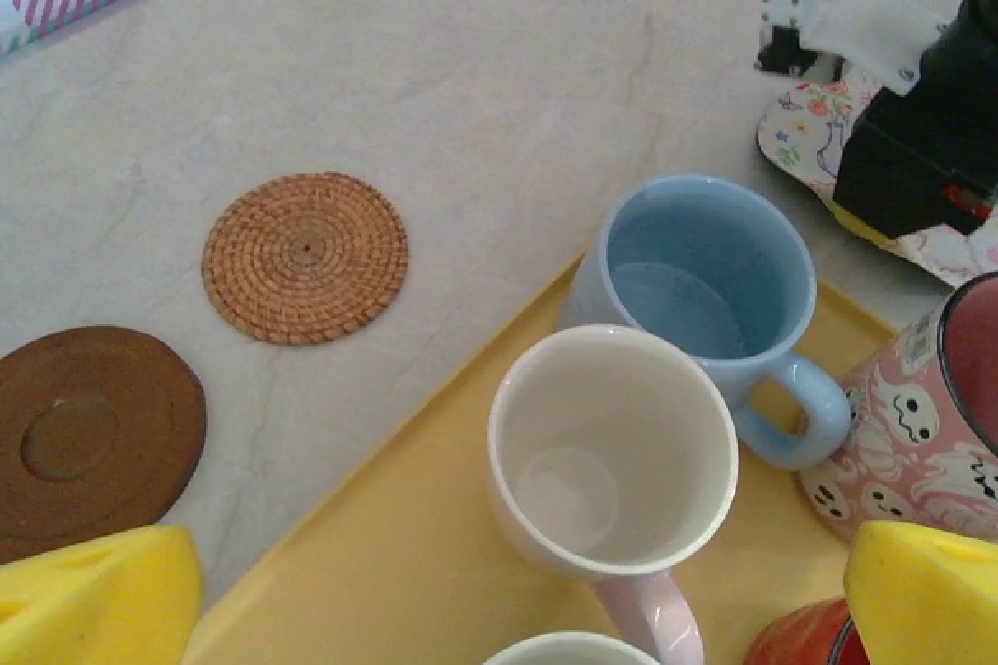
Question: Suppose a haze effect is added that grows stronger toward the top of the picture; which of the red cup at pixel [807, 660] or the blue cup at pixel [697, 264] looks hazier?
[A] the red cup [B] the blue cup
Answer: [B] the blue cup

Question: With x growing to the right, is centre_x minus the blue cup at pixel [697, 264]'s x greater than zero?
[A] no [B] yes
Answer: [A] no

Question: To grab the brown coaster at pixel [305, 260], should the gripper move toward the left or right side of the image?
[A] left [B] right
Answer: [A] left

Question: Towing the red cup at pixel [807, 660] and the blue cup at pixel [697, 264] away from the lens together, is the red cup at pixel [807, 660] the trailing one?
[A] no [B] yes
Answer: [B] yes

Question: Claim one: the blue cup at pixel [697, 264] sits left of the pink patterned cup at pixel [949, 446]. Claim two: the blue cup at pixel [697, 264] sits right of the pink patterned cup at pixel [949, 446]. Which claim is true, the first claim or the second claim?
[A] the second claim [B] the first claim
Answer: [B] the first claim

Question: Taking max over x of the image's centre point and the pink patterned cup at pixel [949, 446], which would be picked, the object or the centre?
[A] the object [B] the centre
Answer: [A] the object

